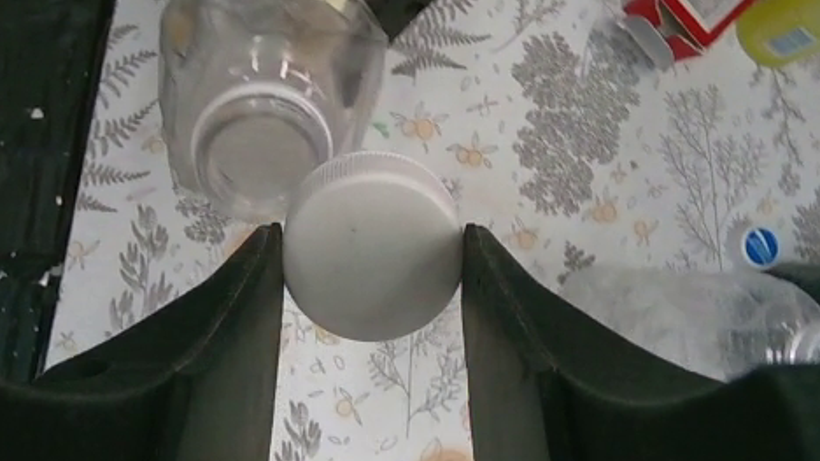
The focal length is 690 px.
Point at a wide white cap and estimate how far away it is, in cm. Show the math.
Location: (372, 225)
Edges: (373, 153), (373, 340)
Size in the image = 340 − 153 = 187 px
Physical size ≈ 4.1 cm
Depth = focal length × physical size ÷ size in the image = 690 × 4.1 ÷ 187 = 15.1 cm
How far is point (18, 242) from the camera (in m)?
0.385
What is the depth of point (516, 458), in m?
0.080
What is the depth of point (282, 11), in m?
0.231
